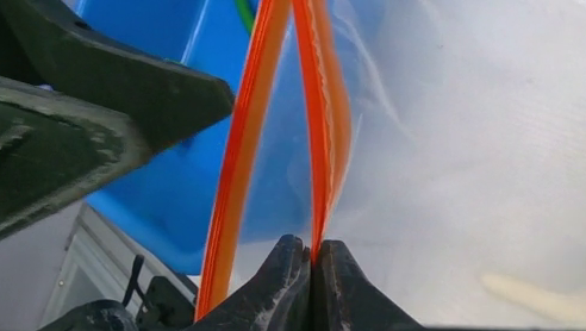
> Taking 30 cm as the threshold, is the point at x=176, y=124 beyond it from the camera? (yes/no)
No.
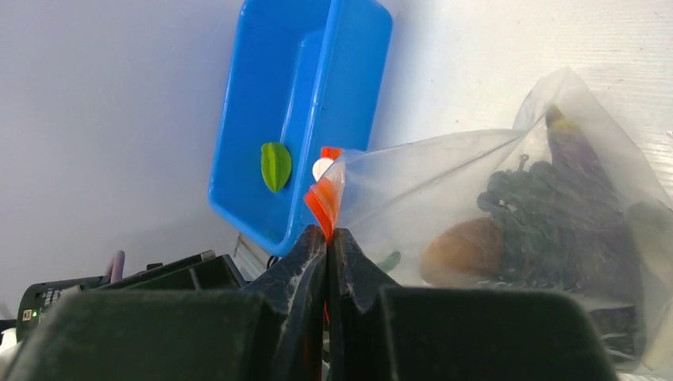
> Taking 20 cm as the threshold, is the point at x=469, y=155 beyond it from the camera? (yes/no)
Yes.
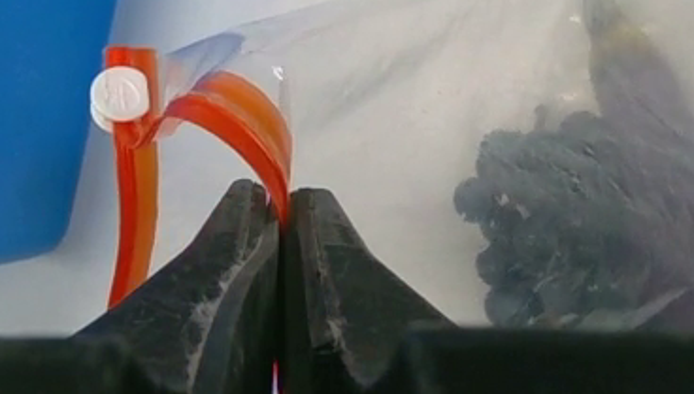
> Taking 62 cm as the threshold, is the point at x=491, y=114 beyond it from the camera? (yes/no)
No.
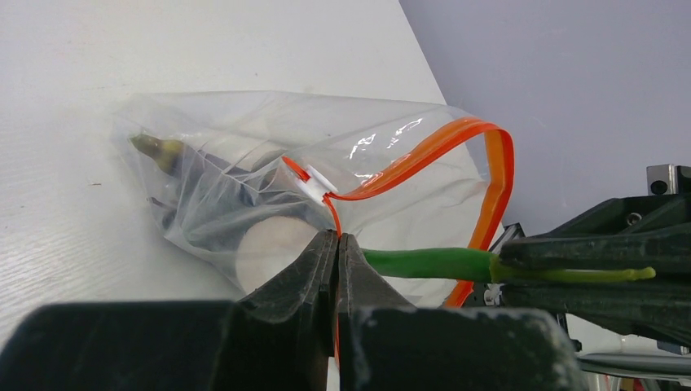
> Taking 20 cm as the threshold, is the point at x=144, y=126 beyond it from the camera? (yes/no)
Yes.
